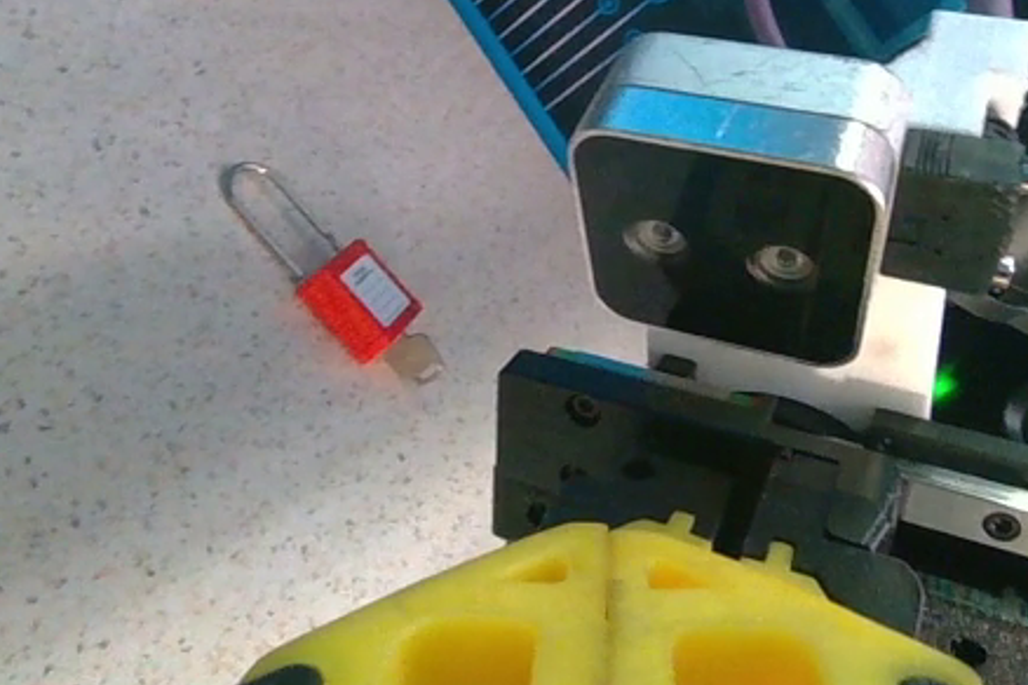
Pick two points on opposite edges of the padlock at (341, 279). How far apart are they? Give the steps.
True span ≈ 13.1 cm
Edge pixels: (236, 165), (431, 378)
Span in pixels = √((431 - 236)² + (378 - 165)²) = 289 px
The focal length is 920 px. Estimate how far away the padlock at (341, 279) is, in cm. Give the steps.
Depth = focal length × true span / span in pixels = 920 × 13.1 / 289 = 41.7 cm
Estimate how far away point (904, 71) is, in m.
0.13
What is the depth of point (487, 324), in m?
0.50
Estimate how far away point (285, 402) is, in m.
0.36
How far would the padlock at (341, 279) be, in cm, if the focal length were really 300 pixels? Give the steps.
Depth = focal length × true span / span in pixels = 300 × 13.1 / 289 = 13.6 cm
